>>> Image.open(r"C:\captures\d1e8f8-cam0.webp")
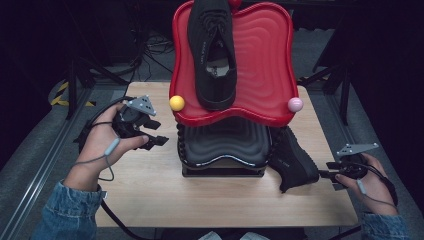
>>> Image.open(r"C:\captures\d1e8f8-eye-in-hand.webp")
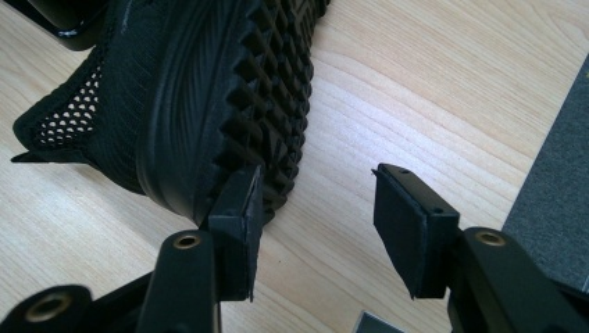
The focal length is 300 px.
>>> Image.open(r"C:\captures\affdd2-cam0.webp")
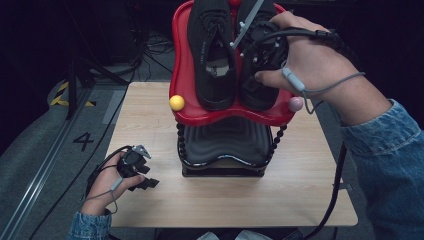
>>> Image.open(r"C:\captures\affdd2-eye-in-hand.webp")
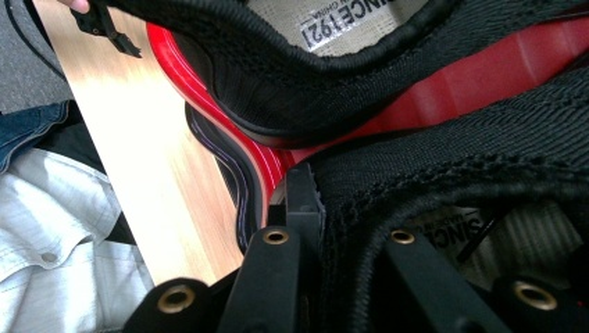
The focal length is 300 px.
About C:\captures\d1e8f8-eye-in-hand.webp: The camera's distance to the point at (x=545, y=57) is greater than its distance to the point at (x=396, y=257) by 0.105 m.
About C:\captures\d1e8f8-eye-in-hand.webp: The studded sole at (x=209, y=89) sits 0.091 m from the camera.
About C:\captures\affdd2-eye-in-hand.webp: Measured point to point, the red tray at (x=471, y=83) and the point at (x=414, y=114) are 0.032 m apart.
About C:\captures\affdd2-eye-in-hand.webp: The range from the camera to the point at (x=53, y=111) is 0.550 m.
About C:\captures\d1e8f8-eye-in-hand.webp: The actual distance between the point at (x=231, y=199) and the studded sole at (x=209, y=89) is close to 0.038 m.
